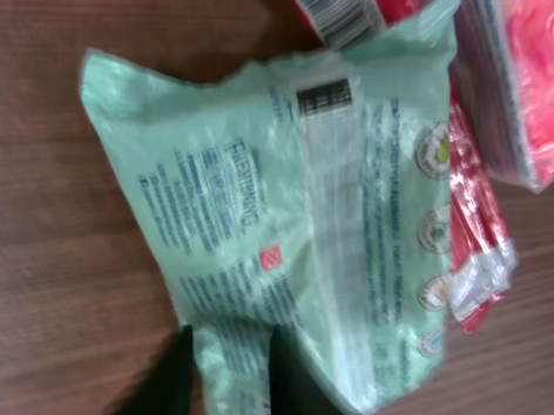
<question>sideways + vertical offset from gripper axis to the packet near (533, 62)
I need it in cm. Leave out the unit. Count right and down as positive.</question>
<answer>+7.0, -6.4</answer>
<question>Along the gripper's pointing direction, how far is the fingertip plane from the packet near (533, 62) in cm? Leave out the unit.</question>
<answer>2.2</answer>
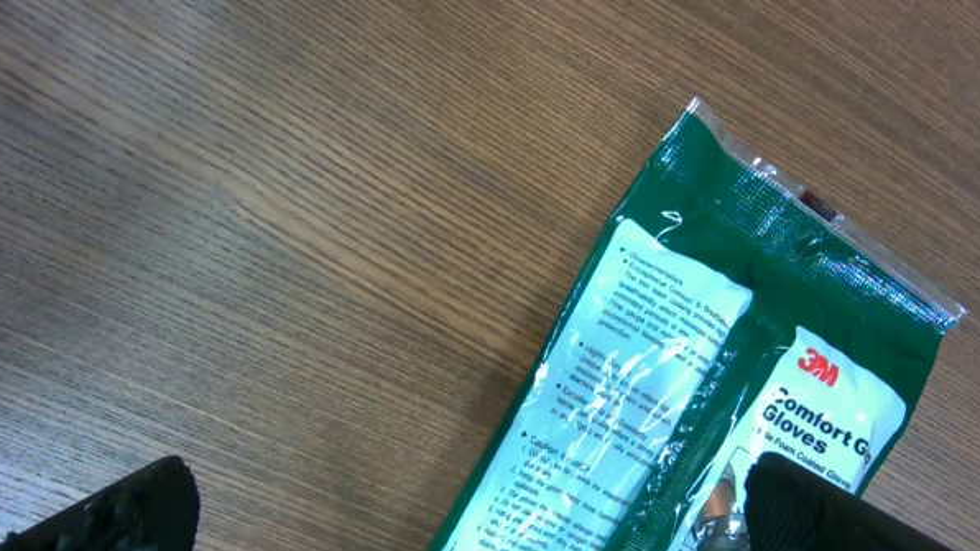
<question>Along the gripper's pointing direction, how far is the fingertip plane from the packet in cm? Leave out the unit.</question>
<answer>8.7</answer>
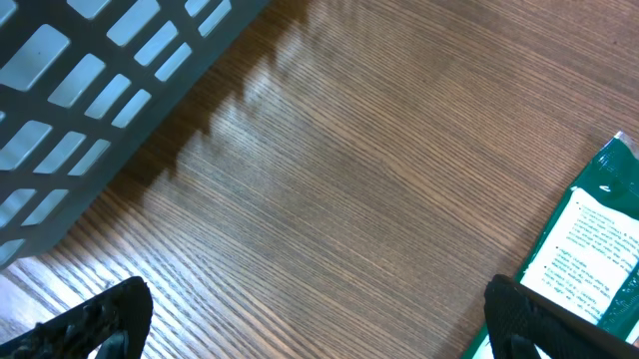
<question>Along the gripper's pointing direction, how far is the fingertip plane from the packet in cm? Leave out the unit.</question>
<answer>8.6</answer>
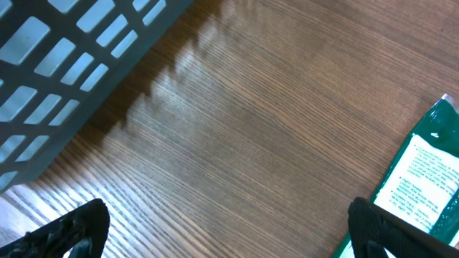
<question>Along the gripper's pointing direction, how far is the fingertip plane from the packet in cm? Leave out the unit.</question>
<answer>8.6</answer>
